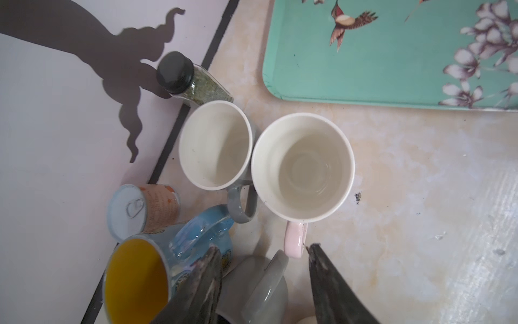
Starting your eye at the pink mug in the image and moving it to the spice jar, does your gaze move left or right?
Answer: left
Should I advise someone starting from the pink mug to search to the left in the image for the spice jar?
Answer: yes
